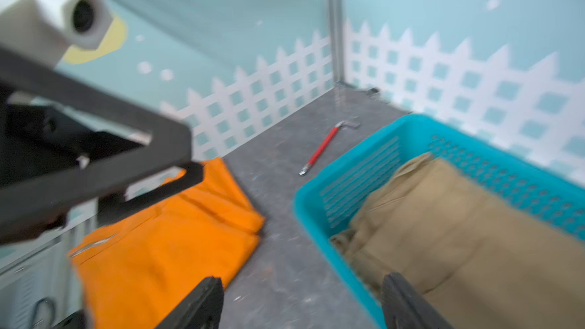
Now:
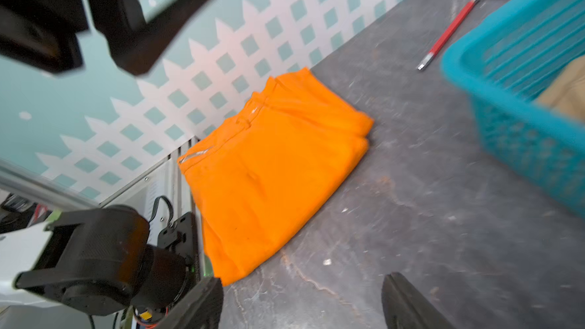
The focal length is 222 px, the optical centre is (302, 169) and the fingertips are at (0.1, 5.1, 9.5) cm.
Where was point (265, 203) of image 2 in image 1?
[165, 298]
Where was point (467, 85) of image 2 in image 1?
[302, 223]
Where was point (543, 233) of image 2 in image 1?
[354, 308]
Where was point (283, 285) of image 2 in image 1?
out of view
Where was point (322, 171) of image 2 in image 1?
[219, 265]
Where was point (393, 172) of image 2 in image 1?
[276, 262]
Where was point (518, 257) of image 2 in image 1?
[340, 327]
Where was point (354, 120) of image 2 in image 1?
[248, 218]
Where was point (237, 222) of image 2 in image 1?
[134, 323]
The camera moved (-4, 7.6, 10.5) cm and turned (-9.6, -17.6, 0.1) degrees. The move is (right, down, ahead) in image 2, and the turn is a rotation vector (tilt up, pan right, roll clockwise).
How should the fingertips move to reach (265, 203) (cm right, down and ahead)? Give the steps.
Same point in image 1: (165, 298)
Lens distortion: small, but non-square pixels can throw off triangulation
Depth ≈ 30.3 cm
Right of the camera ≈ -5.1 cm
Down from the camera ≈ 4.3 cm
Offset = (right, down, depth) − fingertips = (-5.1, 4.3, 30.3) − (0.1, 5.1, 9.5) = (-5.2, -0.8, 20.8) cm
Between the fingers? no
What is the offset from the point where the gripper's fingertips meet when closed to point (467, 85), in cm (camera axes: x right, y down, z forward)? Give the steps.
Same point in image 1: (302, 223)
Lens distortion: small, but non-square pixels can throw off triangulation
Depth ≈ 17.0 cm
Right of the camera ≈ 12.7 cm
Down from the camera ≈ -6.0 cm
Offset = (right, down, depth) − fingertips = (12.7, -6.0, 17.0) − (0.1, 5.1, 9.5) = (12.6, -11.1, 7.5) cm
Between the fingers? no
